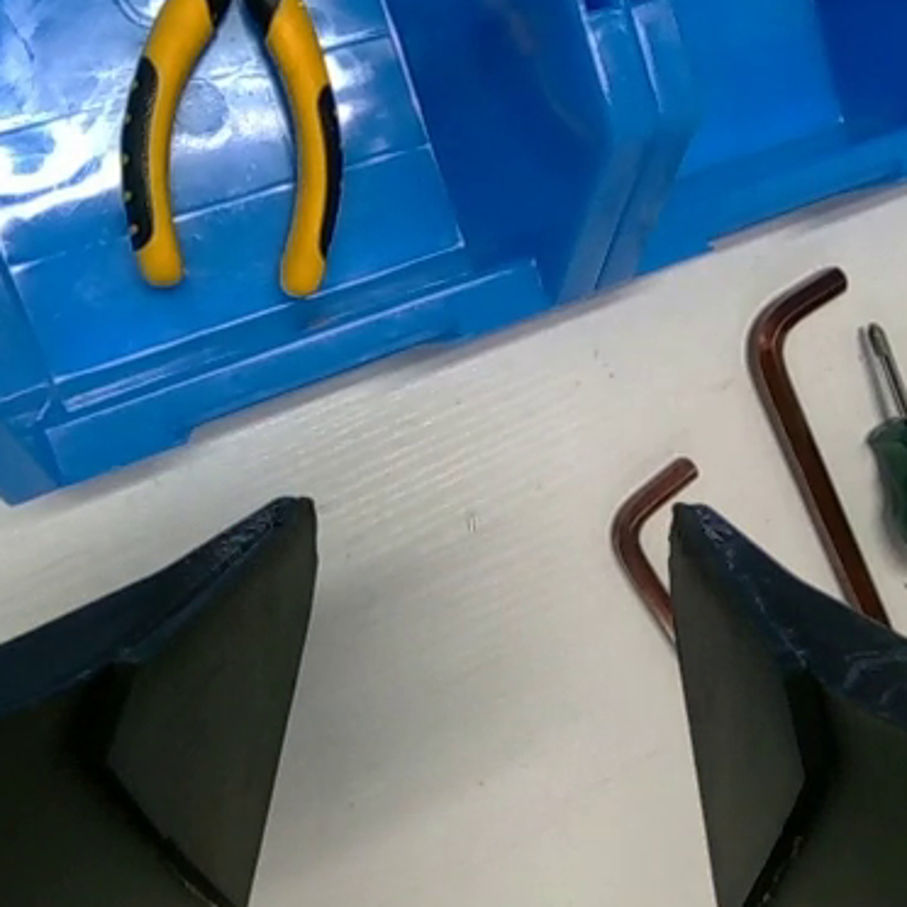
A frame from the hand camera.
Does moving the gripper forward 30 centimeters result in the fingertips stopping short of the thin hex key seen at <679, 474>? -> no
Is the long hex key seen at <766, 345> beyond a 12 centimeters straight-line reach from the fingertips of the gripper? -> yes
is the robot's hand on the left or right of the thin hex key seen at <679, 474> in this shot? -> left
